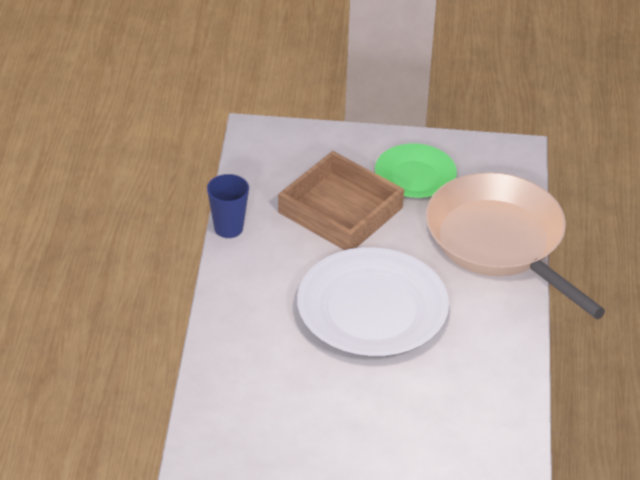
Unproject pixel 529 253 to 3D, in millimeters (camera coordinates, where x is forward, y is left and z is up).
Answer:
(3013, -360, -23)

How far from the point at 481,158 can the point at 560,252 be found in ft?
3.583

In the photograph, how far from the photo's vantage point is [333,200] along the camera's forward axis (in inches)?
122.10

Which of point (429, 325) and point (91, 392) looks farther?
point (91, 392)

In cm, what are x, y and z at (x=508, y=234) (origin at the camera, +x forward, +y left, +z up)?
(304.7, -32.7, 1.0)

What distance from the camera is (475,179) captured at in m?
3.099

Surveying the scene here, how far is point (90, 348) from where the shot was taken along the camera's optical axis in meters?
3.972

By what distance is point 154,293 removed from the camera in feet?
13.463

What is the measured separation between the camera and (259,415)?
273.9 centimetres

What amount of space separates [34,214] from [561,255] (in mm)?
1285

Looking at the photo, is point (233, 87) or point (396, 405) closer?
point (396, 405)

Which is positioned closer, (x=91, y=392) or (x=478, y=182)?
(x=478, y=182)

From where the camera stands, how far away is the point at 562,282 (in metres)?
2.887

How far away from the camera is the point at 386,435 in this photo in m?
2.716

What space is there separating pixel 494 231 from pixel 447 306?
0.738ft

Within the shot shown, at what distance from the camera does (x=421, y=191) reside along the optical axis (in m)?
3.120

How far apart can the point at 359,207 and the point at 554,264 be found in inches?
48.25
